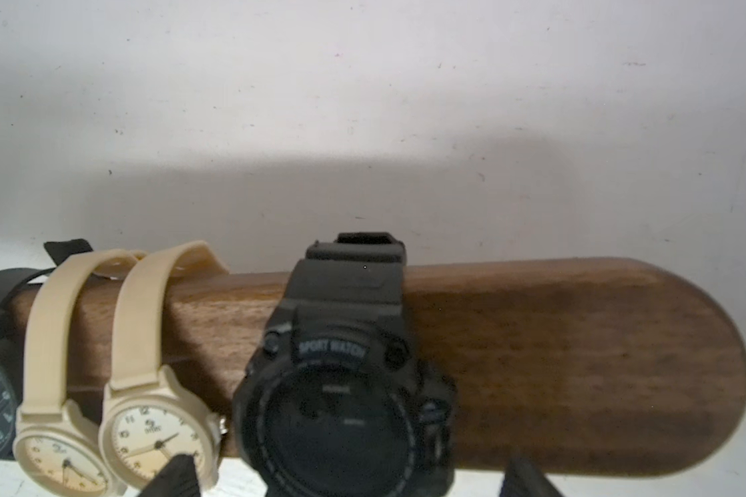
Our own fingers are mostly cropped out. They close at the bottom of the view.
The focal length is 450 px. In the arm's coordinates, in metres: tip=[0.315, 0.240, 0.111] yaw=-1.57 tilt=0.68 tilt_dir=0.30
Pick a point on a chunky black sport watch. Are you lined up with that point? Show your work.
Chunky black sport watch: at (339, 430)
Spot straight below the gripper: (357, 464)
Offset right in the picture ≈ -0.004 m
Offset up in the picture ≈ 0.007 m
Picture right, in the arm's axes = (cos(yaw), sin(yaw)) = (cos(-1.57), sin(-1.57)) = (0.001, -1.000)
Picture up, in the arm's axes = (-sin(yaw), cos(yaw)) = (1.000, 0.001)
Move = offset right × picture right + offset up × picture up = -0.004 × (0.001, -1.000) + 0.007 × (1.000, 0.001) = (0.007, 0.004) m
New position = tip + move = (0.315, 0.240) + (0.007, 0.004) = (0.322, 0.244) m
Distance to move = √(0.007² + 0.004²) = 0.008 m
Lined up (within 0.02 m)? 0.008 < 0.02, so yes
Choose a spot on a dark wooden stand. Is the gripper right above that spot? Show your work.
Dark wooden stand: at (564, 370)
Spot straight below the gripper: (357, 464)
Offset right in the picture ≈ 0.049 m
Offset up in the picture ≈ 0.020 m
Picture right, in the arm's axes = (cos(yaw), sin(yaw)) = (cos(-1.57), sin(-1.57)) = (0.001, -1.000)
Picture up, in the arm's axes = (-sin(yaw), cos(yaw)) = (1.000, 0.001)
Move = offset right × picture right + offset up × picture up = 0.049 × (0.001, -1.000) + 0.020 × (1.000, 0.001) = (0.020, -0.049) m
New position = tip + move = (0.315, 0.240) + (0.020, -0.049) = (0.335, 0.191) m
Distance to move = √(0.020² + (-0.049)²) = 0.053 m
Lined up (within 0.02 m)? 0.053 ≥ 0.02, so no
